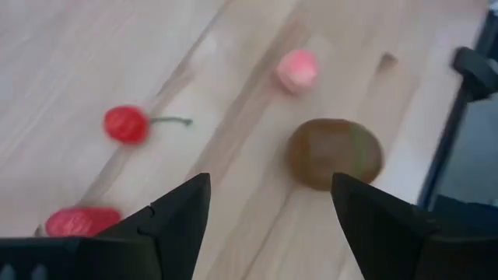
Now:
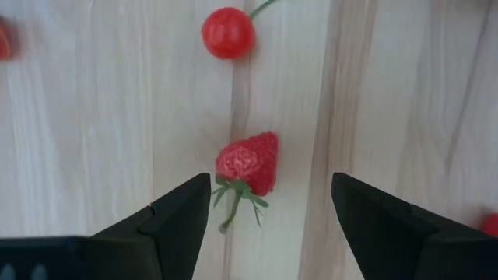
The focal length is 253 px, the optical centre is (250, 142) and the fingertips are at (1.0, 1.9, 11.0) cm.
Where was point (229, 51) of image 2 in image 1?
[119, 136]
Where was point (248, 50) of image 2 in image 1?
[136, 142]
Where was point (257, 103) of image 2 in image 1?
[123, 181]
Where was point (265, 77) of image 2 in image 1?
[140, 165]
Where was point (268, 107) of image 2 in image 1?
[131, 186]
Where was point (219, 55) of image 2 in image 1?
[110, 135]
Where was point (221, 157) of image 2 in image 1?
[58, 215]
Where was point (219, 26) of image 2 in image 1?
[122, 117]
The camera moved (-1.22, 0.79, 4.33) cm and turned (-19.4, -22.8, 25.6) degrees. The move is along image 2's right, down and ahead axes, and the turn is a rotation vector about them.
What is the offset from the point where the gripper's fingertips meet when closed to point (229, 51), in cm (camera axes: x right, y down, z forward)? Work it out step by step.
Match in image 1: (119, 136)
Lens distortion: small
Corrected for the turn = (119, 136) rotated by (19.4, 22.8, -25.6) degrees = (216, 87)
Disparity in y = 87 - 51 = 36 px
Pixels from centre = 87 - 142 = -55 px
Depth = (focal length * move down - pixels from centre * move ahead) / disparity = (253 * 0.79 - (-55) * 4.33) / 36 = (199.87 - (-238.15)) / 36 = 438.02 / 36 = 12.2 cm
Right of the camera = (x - centre x) * depth / focal length = (229 - 250) * 12.2 / 253 = -1.0 cm
Down from the camera = (y - centre y) * depth / focal length = (51 - 142) * 12.2 / 253 = -4.4 cm
Offset = (right, down, depth) - fingertips = (-1.0, -4.4, 12.2) - (1.0, 1.9, 11.0) = (-2.0, -6.3, 1.2) cm
Would the fingertips close on that exact spot? no
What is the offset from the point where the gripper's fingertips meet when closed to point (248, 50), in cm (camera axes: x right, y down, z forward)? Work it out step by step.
Match in image 1: (136, 142)
Lens distortion: small
Corrected for the turn = (136, 142) rotated by (19.4, 22.8, -25.6) degrees = (231, 85)
Disparity in y = 85 - 50 = 35 px
Pixels from centre = 85 - 142 = -57 px
Depth = (focal length * move down - pixels from centre * move ahead) / disparity = (253 * 0.79 - (-57) * 4.33) / 35 = (199.87 - (-246.81)) / 35 = 446.68 / 35 = 12.8 cm
Right of the camera = (x - centre x) * depth / focal length = (248 - 250) * 12.8 / 253 = -0.1 cm
Down from the camera = (y - centre y) * depth / focal length = (50 - 142) * 12.8 / 253 = -4.7 cm
Offset = (right, down, depth) - fingertips = (-0.1, -4.7, 12.8) - (1.0, 1.9, 11.0) = (-1.1, -6.6, 1.8) cm
Would the fingertips close on that exact spot? no
